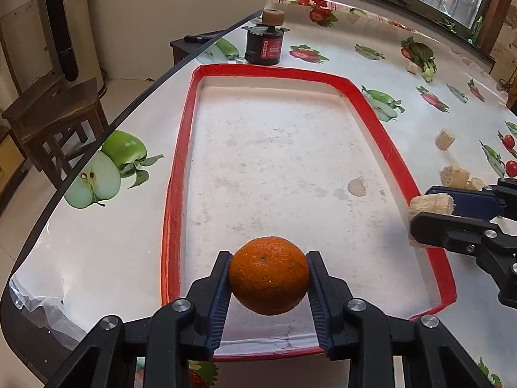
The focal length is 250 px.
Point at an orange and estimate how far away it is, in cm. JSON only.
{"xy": [268, 270], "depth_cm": 9.8}
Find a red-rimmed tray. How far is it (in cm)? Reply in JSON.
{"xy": [174, 234], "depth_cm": 15.5}
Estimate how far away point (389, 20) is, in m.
0.46
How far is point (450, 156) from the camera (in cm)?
29.1
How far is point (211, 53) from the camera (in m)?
0.33
